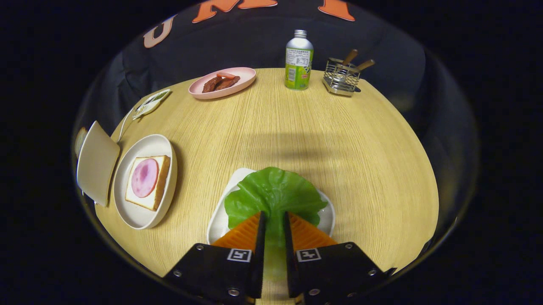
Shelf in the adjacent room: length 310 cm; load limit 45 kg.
<question>Find the distance between the lettuce leaf at (273, 195) and the camera. Report lengths in inches. Tell me briefly.</question>
<answer>Approximately 5.9 inches.</answer>
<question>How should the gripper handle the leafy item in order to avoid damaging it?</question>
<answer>Grip it gently, without crushing.</answer>
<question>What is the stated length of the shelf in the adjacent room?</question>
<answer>The stated length of the shelf is 310 cm.</answer>
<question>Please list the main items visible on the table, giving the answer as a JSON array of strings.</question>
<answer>["green leaf", "plate with bread and a round pink slice", "pink plate with reddish-brown food", "bottle", "metal holder with wooden-handled utensils", "white plate beneath the leaf"]</answer>
<question>Which of these is closer to the viewer: pixel (346, 207) or pixel (184, 110)? Tell me briefly.</question>
<answer>Should be pixel (346, 207).</answer>
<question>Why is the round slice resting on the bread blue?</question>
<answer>It is pink, not blue.</answer>
<question>Any idea how far the lettuce leaf at (273, 195) is from pixel (184, 110), in inches? Answer in a sentence.</question>
<answer>I'd say 13.0 inches.</answer>
<question>quick q: pixel (314, 103) under 5.7 inches from the cam? (yes/no)</question>
<answer>No</answer>
